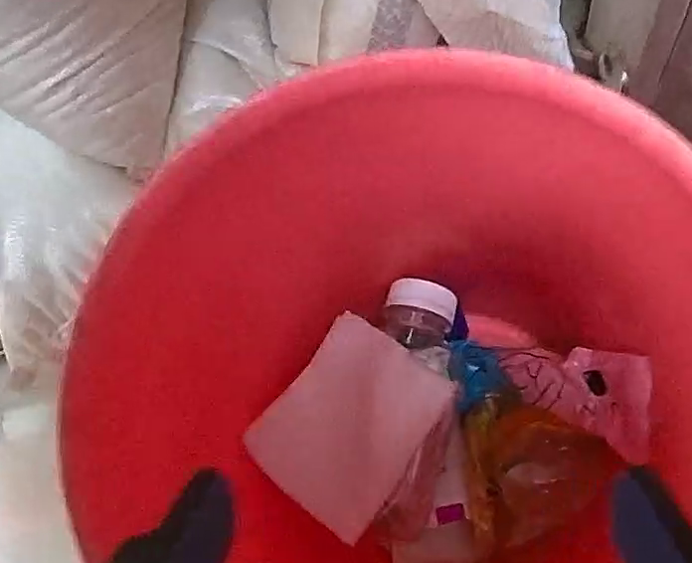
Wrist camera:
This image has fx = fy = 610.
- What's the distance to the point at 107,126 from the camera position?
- I'd estimate 10.8 inches.
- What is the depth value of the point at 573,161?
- Looks like 6.9 inches.
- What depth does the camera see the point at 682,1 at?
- Roughly 5.7 inches.
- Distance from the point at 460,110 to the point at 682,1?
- Looks like 3.0 inches.
